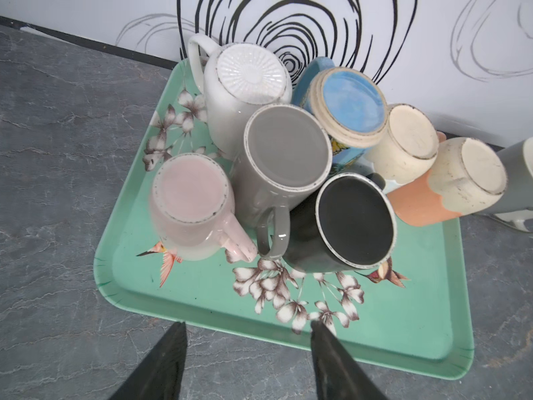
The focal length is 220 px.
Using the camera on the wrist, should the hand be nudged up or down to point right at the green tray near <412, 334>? down
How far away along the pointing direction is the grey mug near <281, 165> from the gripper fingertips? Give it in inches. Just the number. 4.0
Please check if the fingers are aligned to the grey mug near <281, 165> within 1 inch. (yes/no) no
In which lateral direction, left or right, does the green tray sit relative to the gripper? right
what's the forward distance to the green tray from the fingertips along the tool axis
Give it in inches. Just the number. 4.6
